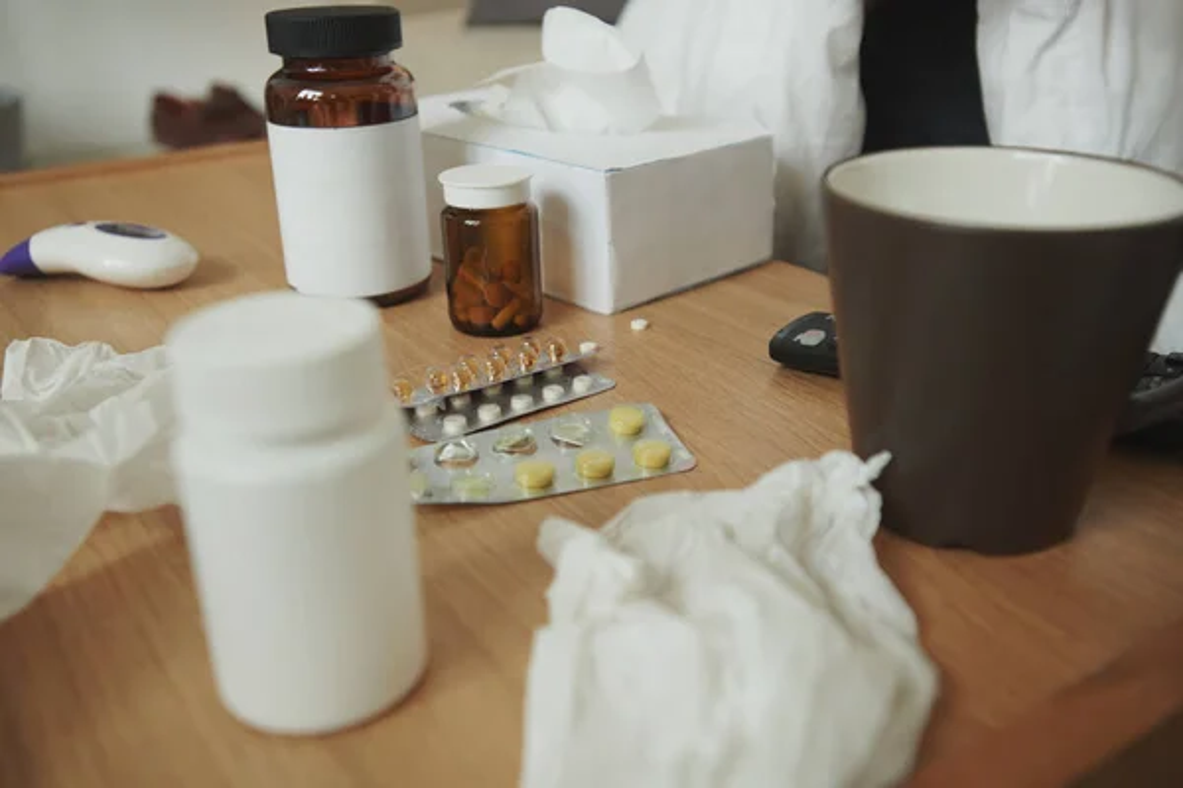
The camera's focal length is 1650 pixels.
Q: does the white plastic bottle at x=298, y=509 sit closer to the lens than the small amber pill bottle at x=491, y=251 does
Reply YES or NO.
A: YES.
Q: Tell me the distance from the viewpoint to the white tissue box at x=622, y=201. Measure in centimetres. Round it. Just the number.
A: 63
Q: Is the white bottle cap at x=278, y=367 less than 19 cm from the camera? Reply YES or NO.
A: NO.
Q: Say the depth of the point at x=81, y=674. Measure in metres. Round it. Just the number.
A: 0.44
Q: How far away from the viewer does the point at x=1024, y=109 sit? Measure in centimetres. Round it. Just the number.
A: 70
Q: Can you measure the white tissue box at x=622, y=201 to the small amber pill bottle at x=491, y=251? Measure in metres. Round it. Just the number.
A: 0.05
